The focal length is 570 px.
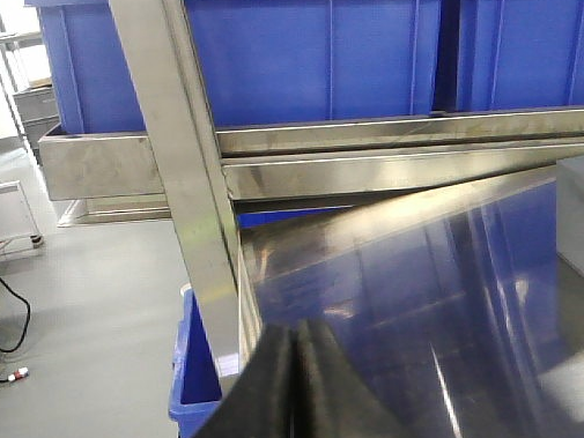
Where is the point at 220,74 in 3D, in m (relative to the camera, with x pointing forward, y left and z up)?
(0.654, 0.082, 0.165)

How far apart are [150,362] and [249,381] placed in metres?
1.77

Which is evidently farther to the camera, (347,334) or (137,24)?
(137,24)

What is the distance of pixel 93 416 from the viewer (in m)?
1.57

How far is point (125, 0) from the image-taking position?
1.663 feet

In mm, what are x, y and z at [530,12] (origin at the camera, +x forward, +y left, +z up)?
(653, -271, 235)

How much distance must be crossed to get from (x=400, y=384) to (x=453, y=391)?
0.107 feet

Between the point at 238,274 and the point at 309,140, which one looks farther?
the point at 309,140

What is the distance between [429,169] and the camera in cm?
63.4

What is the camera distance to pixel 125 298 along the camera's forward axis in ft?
7.11

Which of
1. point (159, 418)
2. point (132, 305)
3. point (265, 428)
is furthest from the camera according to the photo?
point (132, 305)

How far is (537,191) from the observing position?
57.8cm

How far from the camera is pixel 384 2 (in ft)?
2.10

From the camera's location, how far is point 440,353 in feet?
1.28

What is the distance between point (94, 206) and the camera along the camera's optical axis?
0.70 meters

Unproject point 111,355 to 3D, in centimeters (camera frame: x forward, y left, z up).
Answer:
(183.2, 57.3, -43.4)

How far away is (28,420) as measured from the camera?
5.247ft

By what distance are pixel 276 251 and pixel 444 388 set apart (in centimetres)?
26.1

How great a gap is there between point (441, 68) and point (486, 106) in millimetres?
81

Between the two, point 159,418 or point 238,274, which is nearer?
point 238,274

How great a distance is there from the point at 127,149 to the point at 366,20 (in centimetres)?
30.6

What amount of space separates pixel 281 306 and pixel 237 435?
1.360 feet

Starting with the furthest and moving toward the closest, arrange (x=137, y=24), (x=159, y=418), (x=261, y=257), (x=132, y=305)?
(x=132, y=305)
(x=159, y=418)
(x=261, y=257)
(x=137, y=24)
